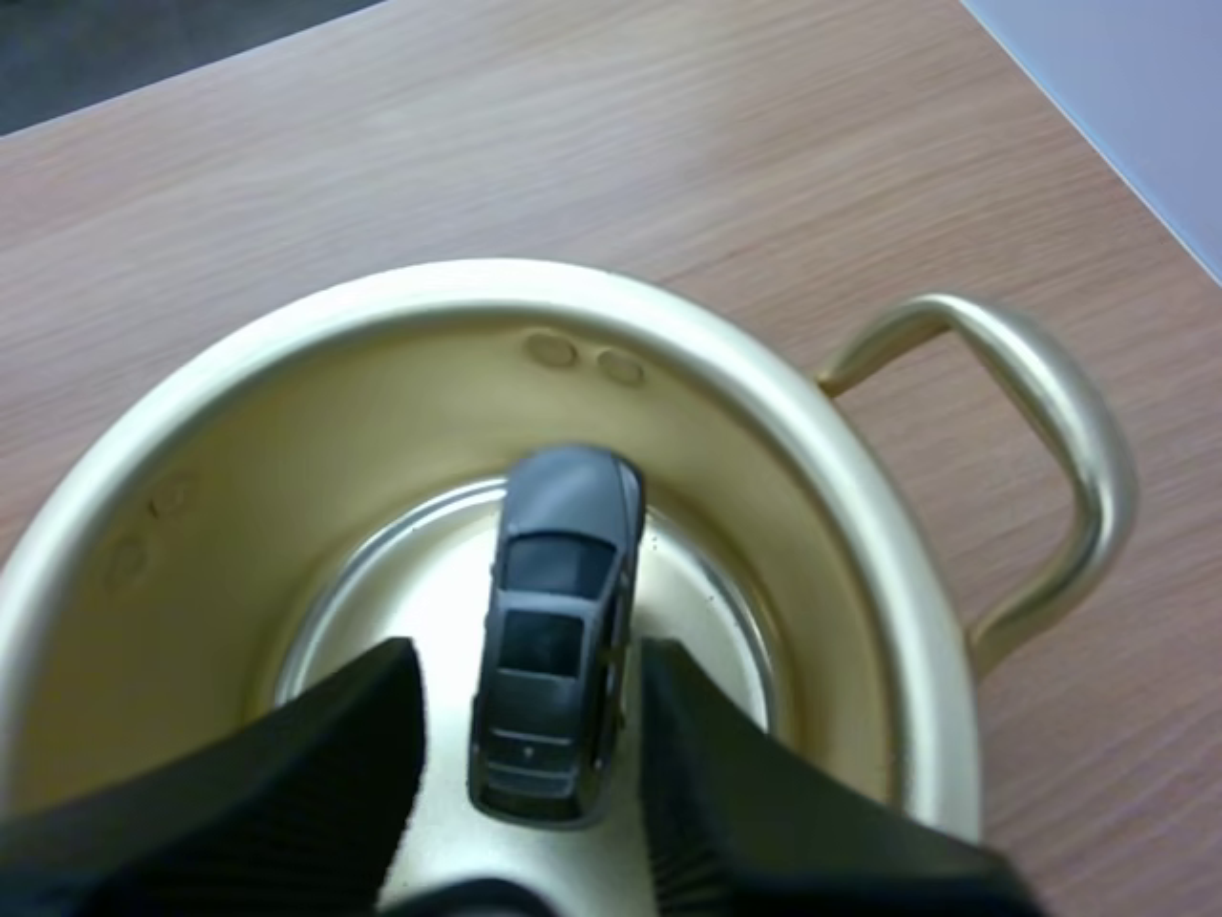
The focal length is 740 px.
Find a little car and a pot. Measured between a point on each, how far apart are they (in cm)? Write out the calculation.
Little car: at (556, 633), depth: about 11.3 cm
Pot: at (231, 440), depth: about 14.9 cm
Gap across the image: about 7.5 cm
Depth gap = 14.9 - 11.3 = 3.6 cm
Distance = sqrt(gap across the image^2 + depth gap^2) = sqrt(7.5^2 + 3.6^2) = 8.3 cm
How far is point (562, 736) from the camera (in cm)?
11.2
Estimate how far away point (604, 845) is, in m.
0.165
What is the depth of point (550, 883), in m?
0.163
